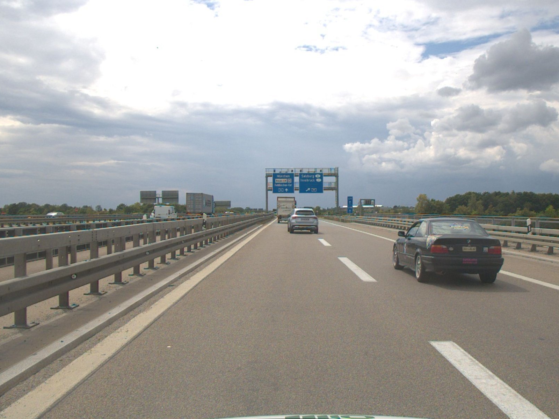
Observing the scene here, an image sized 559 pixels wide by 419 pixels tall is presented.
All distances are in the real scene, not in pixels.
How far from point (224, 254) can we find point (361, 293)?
910 cm

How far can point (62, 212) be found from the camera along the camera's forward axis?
60.1 metres

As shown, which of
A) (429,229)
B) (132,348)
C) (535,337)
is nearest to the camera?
(132,348)

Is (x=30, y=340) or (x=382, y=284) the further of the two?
(x=382, y=284)

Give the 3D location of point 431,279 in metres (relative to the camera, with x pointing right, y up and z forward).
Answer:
(3.06, -1.34, 11.26)

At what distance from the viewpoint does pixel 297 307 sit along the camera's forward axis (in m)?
8.80

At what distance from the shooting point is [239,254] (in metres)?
18.8

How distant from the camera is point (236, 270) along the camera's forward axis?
14021 mm

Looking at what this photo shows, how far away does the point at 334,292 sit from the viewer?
10220 mm

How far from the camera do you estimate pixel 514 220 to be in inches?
968

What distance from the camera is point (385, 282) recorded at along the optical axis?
11837mm

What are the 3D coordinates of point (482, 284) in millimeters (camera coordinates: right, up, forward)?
(4176, -1469, 11488)

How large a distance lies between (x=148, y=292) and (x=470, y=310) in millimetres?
5264

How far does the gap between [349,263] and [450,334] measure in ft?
29.4

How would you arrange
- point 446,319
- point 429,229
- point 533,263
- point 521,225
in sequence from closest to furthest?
point 446,319
point 429,229
point 533,263
point 521,225

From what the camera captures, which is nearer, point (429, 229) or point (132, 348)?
point (132, 348)

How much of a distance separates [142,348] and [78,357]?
2.27 feet

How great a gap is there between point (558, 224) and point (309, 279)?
12.9m

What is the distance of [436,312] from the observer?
331 inches

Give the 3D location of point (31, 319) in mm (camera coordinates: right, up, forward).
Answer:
(-3093, -1304, 7159)

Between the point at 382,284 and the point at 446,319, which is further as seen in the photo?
the point at 382,284

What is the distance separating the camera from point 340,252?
1961cm

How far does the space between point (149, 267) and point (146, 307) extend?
4.88 metres
